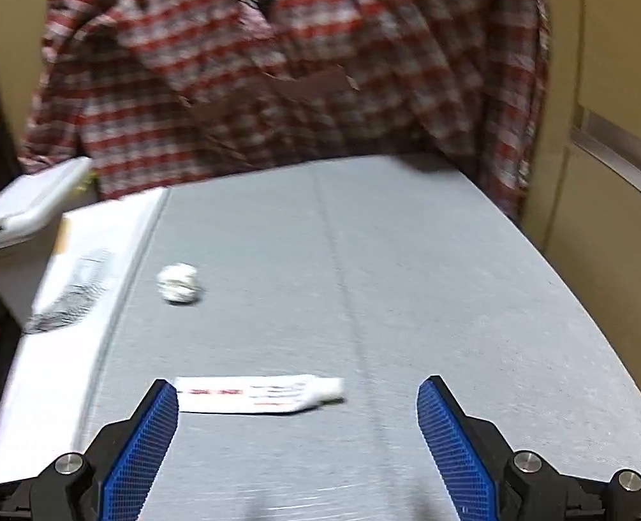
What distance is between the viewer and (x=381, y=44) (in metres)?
0.384

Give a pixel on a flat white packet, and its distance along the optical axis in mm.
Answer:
(258, 395), 232 mm

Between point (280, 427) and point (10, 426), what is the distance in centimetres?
21.6

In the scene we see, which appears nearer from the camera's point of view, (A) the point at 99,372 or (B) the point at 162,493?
(B) the point at 162,493

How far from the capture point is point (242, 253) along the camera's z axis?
364 mm

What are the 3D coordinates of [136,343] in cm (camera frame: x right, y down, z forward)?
(-14.2, 6.3, 27.5)

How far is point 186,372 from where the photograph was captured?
0.829 ft

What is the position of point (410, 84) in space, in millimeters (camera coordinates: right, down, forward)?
(102, -197, 401)

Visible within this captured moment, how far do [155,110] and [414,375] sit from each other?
1.989 ft

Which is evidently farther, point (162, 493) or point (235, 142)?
point (235, 142)

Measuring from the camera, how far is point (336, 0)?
39.9 cm

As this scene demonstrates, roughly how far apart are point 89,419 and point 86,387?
0.098ft

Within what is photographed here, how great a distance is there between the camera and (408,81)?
0.400 metres

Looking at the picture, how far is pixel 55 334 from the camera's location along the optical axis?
28.4 cm

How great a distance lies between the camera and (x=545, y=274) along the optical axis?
0.307m

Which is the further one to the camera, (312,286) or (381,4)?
(381,4)

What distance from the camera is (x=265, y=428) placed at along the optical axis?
0.707 feet

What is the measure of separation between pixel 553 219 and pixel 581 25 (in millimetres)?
199
